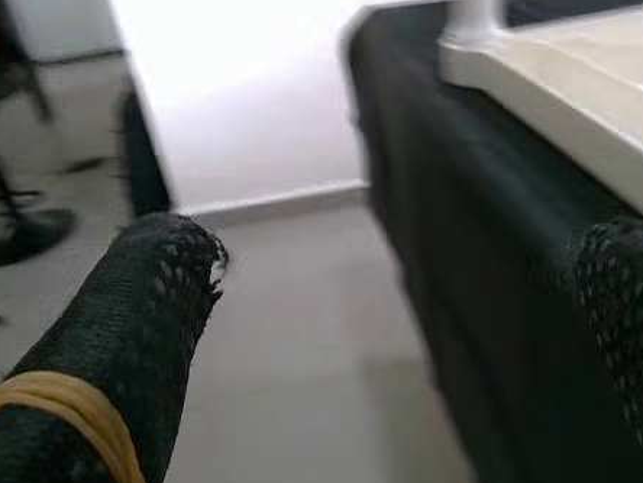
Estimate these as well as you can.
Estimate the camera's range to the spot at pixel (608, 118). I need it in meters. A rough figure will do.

Its depth is about 0.34 meters.

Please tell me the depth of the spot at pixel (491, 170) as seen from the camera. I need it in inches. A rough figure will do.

15 inches.

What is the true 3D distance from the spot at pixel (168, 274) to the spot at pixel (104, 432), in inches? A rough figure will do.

Somewhere around 1 inch.

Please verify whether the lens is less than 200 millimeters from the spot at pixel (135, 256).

yes

